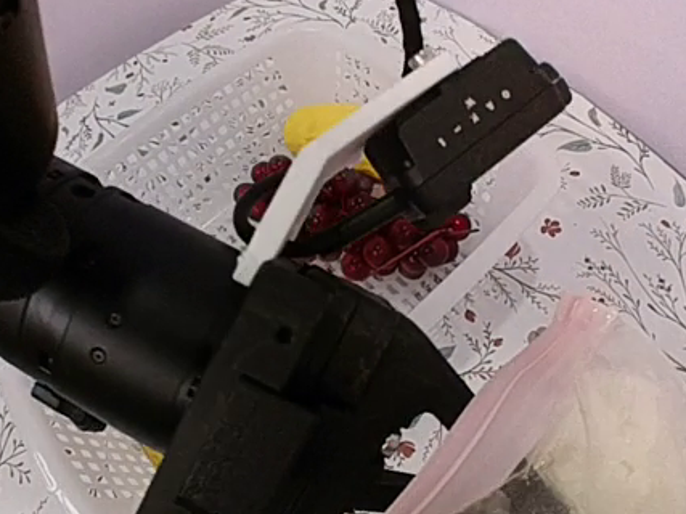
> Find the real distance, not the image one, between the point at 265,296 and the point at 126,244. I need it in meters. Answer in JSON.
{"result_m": 0.044}
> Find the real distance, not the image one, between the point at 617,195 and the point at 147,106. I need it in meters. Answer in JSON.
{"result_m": 0.481}
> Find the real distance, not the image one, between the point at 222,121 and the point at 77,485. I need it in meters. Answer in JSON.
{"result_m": 0.294}
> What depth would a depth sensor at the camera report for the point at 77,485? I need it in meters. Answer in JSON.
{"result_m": 0.249}
